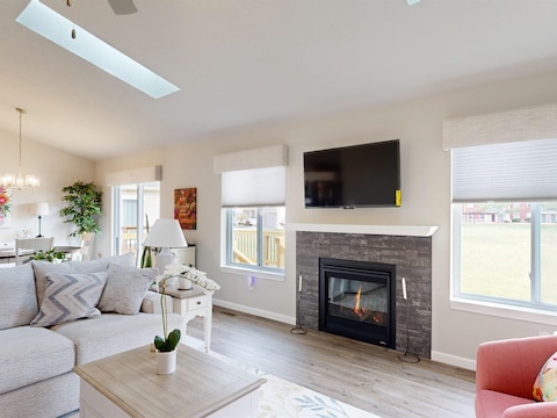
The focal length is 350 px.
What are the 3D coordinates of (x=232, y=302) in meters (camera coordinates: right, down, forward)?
(-0.63, 1.29, 4.93)

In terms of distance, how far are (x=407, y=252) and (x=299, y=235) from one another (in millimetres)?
1298

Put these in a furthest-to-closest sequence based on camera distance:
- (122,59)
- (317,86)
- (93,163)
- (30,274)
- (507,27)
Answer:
(93,163) → (122,59) → (317,86) → (30,274) → (507,27)

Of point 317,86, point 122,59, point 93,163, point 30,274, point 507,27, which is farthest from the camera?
point 93,163

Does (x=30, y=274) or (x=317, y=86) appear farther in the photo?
(x=317, y=86)

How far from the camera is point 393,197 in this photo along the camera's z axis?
3.33 m

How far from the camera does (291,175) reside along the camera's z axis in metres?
4.29

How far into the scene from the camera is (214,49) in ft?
10.0

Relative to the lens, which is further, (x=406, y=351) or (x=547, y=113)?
(x=406, y=351)

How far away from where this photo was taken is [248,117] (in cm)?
428

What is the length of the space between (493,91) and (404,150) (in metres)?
0.86

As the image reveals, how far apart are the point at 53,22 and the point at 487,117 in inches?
159

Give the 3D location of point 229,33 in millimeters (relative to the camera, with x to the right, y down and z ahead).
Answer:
(-385, -1387, 2813)

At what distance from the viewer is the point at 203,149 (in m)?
5.30

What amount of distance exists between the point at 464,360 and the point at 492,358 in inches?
55.4

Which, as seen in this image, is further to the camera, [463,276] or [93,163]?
[93,163]

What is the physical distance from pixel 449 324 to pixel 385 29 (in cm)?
250

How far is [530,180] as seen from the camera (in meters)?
2.79

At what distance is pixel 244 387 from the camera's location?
1.72 m

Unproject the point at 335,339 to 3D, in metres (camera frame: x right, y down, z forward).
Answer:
(0.61, 1.38, 3.72)

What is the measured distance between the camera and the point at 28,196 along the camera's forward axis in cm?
688

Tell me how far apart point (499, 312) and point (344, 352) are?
1397 millimetres

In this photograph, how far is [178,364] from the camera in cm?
197
